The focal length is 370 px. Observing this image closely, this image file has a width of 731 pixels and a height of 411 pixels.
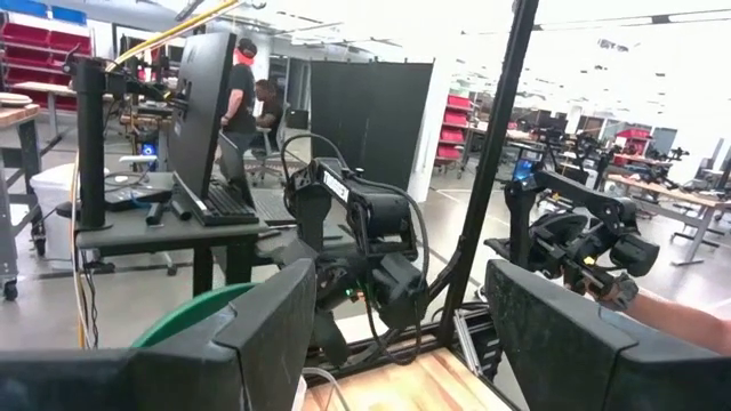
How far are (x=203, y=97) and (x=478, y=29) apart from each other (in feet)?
17.438

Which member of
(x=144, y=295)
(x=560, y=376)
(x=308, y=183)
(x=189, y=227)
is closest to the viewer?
(x=560, y=376)

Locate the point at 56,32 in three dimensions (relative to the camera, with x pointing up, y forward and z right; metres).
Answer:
(2.599, 5.398, -4.597)

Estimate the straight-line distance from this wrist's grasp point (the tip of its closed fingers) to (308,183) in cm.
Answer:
53.6

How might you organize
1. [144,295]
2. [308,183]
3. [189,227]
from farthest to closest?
[144,295] → [189,227] → [308,183]

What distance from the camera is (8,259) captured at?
78.73 inches

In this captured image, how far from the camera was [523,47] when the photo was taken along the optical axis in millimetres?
717

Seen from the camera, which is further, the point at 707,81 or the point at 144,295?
the point at 707,81

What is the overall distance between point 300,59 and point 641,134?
16.544ft

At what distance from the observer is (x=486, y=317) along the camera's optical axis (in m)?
1.035

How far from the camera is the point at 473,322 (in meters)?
1.006

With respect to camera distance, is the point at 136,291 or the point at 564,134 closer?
the point at 136,291

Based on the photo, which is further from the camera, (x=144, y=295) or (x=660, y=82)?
(x=660, y=82)

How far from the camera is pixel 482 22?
527.4 cm

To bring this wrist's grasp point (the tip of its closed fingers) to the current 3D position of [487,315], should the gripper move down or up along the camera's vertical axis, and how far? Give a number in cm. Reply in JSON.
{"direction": "down", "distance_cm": 28.5}

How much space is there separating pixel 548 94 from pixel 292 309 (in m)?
6.469

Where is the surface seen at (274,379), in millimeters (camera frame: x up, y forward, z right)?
(-34, 73, -19)

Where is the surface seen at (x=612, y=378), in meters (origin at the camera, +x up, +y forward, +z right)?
(-0.028, 0.059, 0.040)

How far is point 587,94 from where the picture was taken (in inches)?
214.61

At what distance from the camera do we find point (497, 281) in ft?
0.323

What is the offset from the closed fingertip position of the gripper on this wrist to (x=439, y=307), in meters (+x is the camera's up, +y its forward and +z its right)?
(-0.239, 0.856, 0.174)

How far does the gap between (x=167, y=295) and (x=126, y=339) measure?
0.435 metres

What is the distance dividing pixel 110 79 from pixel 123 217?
353 millimetres

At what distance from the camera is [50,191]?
2.297 metres

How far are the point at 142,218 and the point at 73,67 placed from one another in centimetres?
38.7

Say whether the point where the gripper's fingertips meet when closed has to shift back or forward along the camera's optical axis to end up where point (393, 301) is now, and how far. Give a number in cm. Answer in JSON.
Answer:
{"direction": "forward", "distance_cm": 31.8}

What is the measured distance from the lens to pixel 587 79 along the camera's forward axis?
17.733ft
